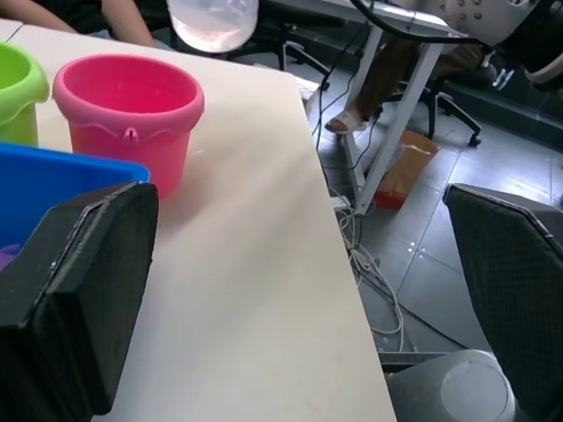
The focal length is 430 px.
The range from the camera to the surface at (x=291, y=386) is 0.264 meters.
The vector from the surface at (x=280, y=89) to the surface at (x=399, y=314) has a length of 0.865 meters.
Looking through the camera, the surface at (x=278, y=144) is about 0.497 meters away.
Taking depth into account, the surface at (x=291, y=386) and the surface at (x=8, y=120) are 0.257 meters apart.
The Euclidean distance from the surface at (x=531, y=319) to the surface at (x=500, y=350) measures 0.012 meters.
